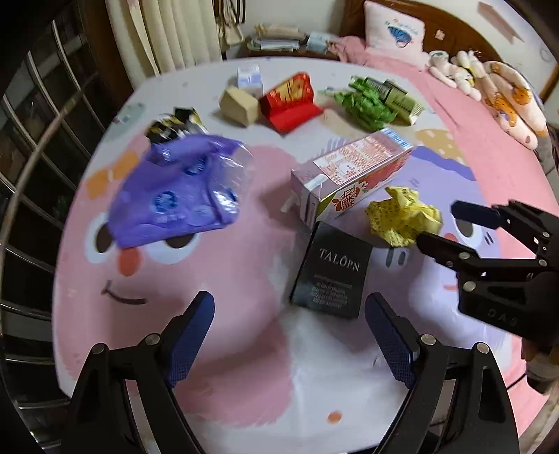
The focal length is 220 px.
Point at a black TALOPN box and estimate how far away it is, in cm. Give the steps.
Pixel: (331, 269)
Edges: (321, 313), (348, 233)
Apparent size = √((348 - 321)² + (313 - 233)²) = 84 px
True size ≈ 6.7 cm
Distance = focal length · true size / apparent size = 220 · 6.7 / 84 = 17.5 cm
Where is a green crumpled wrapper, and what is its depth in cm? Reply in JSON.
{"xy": [367, 100], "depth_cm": 23.5}
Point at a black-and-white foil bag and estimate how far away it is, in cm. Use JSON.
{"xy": [174, 123], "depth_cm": 20.5}
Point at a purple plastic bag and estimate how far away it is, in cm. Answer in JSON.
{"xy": [178, 192], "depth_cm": 18.2}
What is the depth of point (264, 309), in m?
0.18
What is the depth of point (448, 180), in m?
0.24
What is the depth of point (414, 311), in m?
0.18
